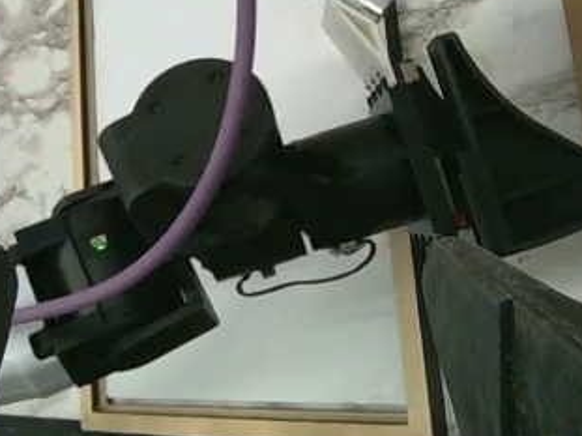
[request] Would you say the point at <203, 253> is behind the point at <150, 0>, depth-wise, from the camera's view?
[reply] no
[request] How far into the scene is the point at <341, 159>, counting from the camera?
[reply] roughly 334 mm
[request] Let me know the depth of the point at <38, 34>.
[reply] roughly 754 mm
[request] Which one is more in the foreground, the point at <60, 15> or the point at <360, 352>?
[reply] the point at <360, 352>
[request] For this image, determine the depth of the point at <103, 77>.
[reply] roughly 682 mm
